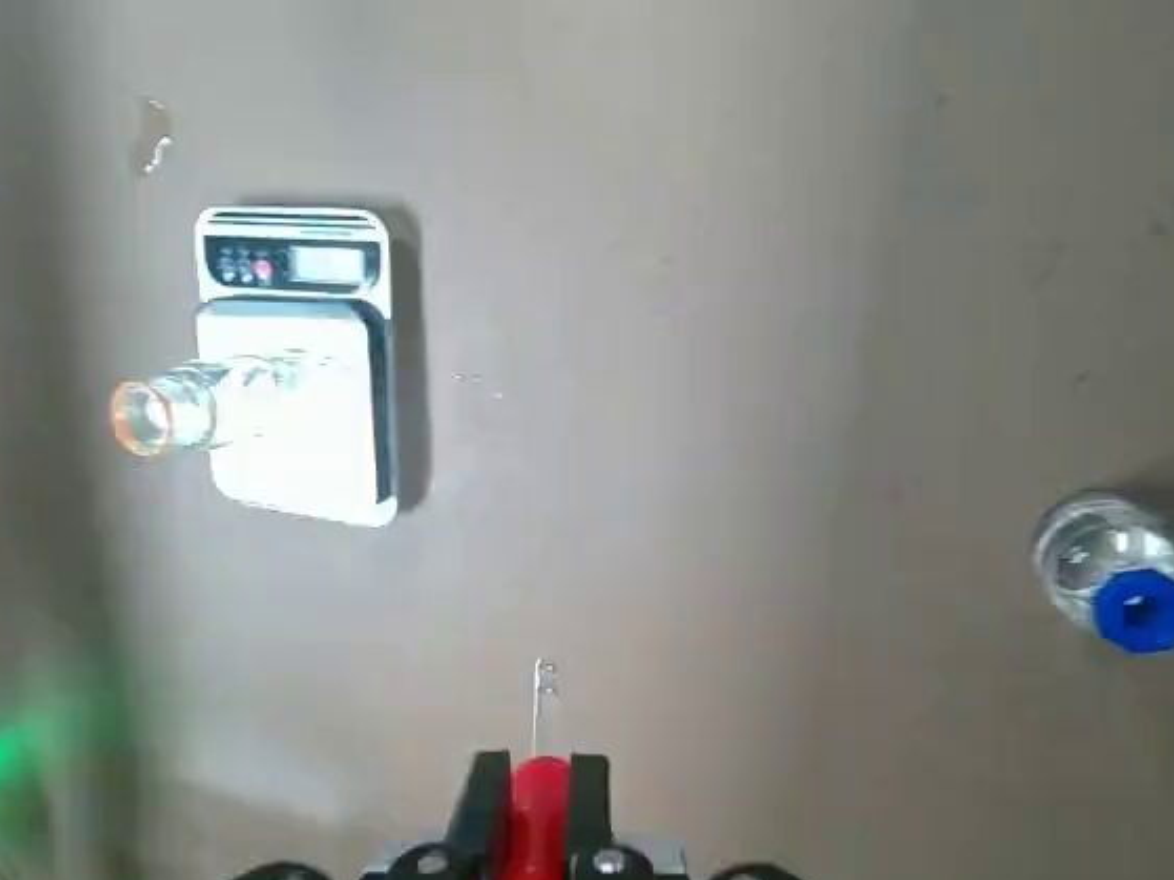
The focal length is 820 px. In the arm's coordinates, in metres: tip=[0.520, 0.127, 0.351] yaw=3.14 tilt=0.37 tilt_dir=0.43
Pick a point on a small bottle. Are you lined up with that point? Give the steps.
Small bottle: at (1112, 566)
Where the gripper would land: (776, 448)
Error right in the image: about 0.158 m
Error up in the image: about -0.029 m
Image right, in the arm's axes = (cos(yaw), sin(yaw)) = (cos(3.14), sin(3.14)) = (-1.000, 0.002)
Image up, in the arm's axes = (-sin(yaw), cos(yaw)) = (-0.002, -1.000)
Move = error right * image right + error up * image up = 0.158 * (-1.000, 0.002) + (-0.029) * (-0.002, -1.000) = (-0.158, 0.029) m
Goal = tip + move = (0.520, 0.127) + (-0.158, 0.029) = (0.362, 0.156) m
Distance to move = sqrt((-0.158)^2 + 0.029^2) = 0.161 m
Lined up (within 0.02 m)? 0.161 >= 0.02, so no
